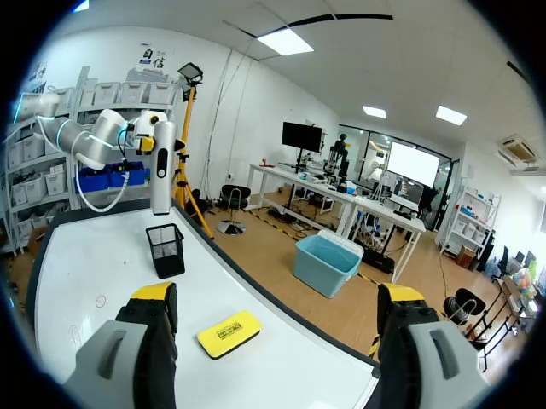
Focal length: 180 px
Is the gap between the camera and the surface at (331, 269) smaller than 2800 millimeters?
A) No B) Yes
B) Yes
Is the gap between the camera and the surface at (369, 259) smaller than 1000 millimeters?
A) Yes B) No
B) No
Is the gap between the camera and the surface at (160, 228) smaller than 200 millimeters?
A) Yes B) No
B) No
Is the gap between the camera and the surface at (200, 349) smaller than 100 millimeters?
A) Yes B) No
B) No
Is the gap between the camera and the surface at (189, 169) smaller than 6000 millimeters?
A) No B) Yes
B) Yes
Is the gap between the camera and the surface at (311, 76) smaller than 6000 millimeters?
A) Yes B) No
A) Yes
